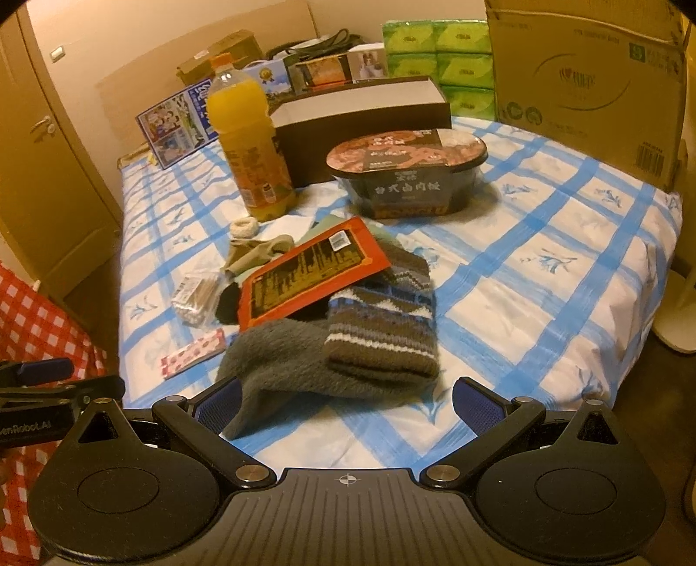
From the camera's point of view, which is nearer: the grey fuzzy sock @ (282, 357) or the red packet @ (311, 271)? The grey fuzzy sock
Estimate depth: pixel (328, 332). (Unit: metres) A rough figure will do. 0.25 m
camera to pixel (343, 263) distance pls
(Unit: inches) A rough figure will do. 12 in
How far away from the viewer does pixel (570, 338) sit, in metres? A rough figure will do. 0.25 m
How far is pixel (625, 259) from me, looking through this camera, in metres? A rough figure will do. 0.29 m
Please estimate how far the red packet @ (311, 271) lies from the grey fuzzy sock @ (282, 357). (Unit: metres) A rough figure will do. 0.10 m
